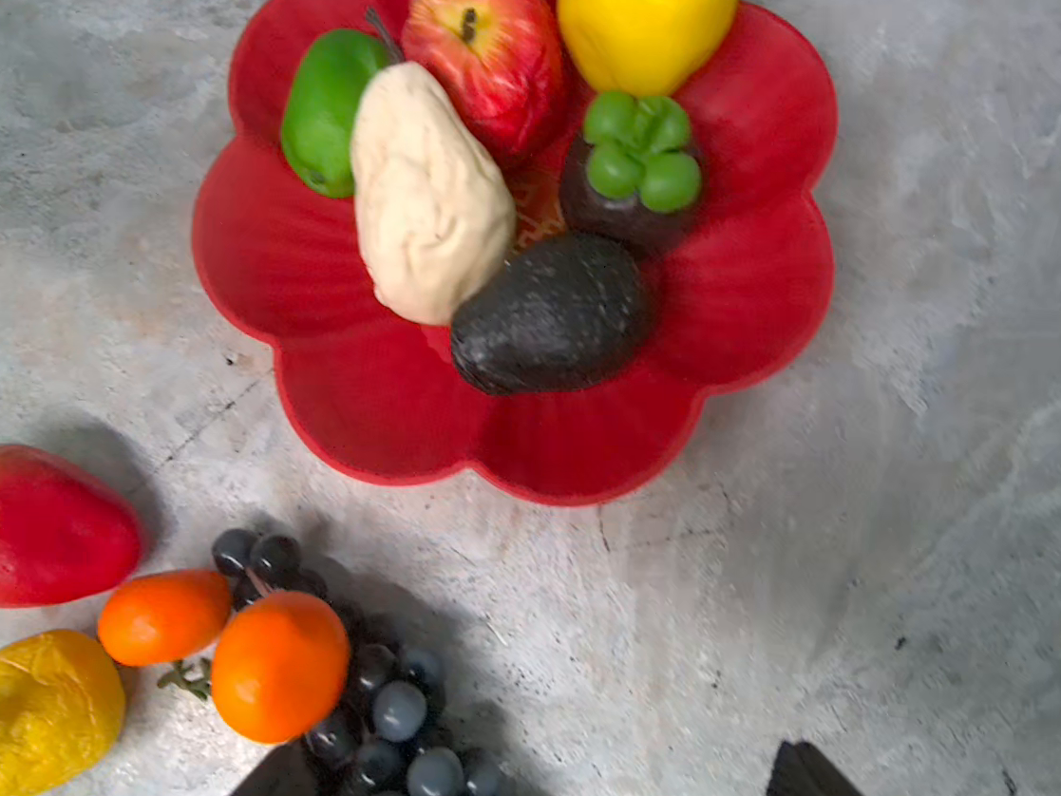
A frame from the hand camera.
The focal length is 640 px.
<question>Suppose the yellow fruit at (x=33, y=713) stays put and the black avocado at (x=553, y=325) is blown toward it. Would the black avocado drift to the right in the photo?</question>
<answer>no</answer>
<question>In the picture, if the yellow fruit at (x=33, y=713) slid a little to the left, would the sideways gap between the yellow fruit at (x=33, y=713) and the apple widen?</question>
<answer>yes</answer>
